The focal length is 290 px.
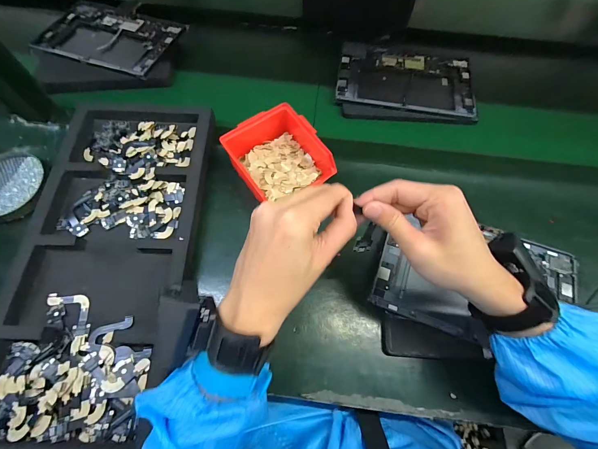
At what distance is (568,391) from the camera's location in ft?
0.792

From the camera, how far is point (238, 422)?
22.6 centimetres

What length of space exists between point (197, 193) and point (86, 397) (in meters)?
0.273

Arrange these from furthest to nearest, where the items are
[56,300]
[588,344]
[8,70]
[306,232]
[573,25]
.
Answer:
[573,25] → [8,70] → [56,300] → [588,344] → [306,232]

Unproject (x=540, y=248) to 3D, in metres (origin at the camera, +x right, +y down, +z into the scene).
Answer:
(0.343, 0.034, 0.415)

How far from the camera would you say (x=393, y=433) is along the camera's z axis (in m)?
0.421

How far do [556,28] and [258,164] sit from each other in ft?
4.316

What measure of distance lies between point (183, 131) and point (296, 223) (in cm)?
37.2

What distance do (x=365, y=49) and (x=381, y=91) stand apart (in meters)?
0.113

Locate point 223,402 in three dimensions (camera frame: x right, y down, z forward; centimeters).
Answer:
(-5.9, 13.9, 22.9)

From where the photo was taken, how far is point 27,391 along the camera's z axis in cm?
32.4

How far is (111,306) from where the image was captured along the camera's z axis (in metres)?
0.374

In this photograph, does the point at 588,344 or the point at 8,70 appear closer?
the point at 588,344

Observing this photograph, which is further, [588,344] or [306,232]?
[588,344]

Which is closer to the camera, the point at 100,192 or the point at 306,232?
the point at 306,232

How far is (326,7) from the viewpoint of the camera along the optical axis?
60.3 centimetres

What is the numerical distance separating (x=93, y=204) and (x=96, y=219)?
2.5 centimetres

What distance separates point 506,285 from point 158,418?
1.002 feet

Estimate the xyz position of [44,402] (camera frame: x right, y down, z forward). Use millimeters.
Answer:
(-283, 197, 323)

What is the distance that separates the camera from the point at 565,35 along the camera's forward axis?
1.047 m

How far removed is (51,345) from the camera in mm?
354

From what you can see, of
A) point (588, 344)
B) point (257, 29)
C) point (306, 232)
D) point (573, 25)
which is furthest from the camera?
point (573, 25)

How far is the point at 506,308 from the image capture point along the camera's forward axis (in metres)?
0.248
